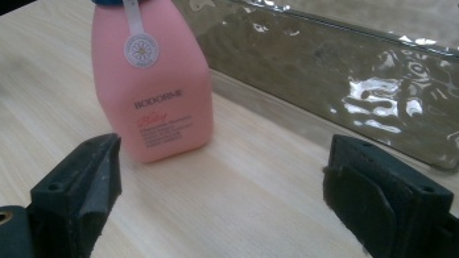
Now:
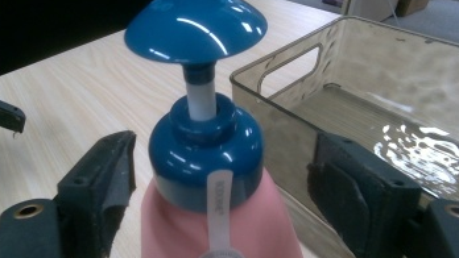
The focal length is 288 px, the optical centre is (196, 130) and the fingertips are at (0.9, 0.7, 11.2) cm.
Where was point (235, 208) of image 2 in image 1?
[142, 1]
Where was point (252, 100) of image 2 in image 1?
out of view
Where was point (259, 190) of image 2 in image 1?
out of view
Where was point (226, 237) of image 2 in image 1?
[140, 23]
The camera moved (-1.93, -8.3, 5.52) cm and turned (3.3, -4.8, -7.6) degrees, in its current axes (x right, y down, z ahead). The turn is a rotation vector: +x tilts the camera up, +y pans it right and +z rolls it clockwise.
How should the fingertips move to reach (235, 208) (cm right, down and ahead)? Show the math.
Match in image 1: (142, 1)
Lens distortion: small
Corrected for the turn = (142, 1) rotated by (-3.3, 4.8, 7.6) degrees = (183, 17)
Disparity in y = 17 - 208 = -191 px
Pixels from centre = 17 - 130 = -113 px
Depth = (focal length * move down - pixels from centre * move ahead) / disparity = (288 * (-8.3) - (-113) * 5.52) / (-191) = (-2390.4 - (-623.76)) / (-191) = -1766.64 / (-191) = 9.2 cm
Right of the camera = (x - centre x) * depth / focal length = (235 - 196) * 9.2 / 288 = 1.2 cm
Down from the camera = (y - centre y) * depth / focal length = (208 - 130) * 9.2 / 288 = 2.5 cm
From the fingertips = (right, down, depth) - fingertips = (1.2, 2.5, 9.2) - (0.9, 0.7, 11.2) = (0.3, 1.8, -2.0) cm
Between the fingers? maybe
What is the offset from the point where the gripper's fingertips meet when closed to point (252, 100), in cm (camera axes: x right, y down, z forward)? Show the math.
Match in image 1: out of view, so can't triangulate
Estimated depth ≈ 19.3 cm
Right of the camera = (x - centre x) * depth / focal length = (252 - 196) * 19.3 / 288 = 3.8 cm
Down from the camera = (y - centre y) * depth / focal length = (100 - 130) * 19.3 / 288 = -2.0 cm
From the fingertips = (right, down, depth) - fingertips = (3.8, -2.0, 19.3) - (0.9, 0.7, 11.2) = (2.9, -2.7, 8.1) cm
Between the fingers? no
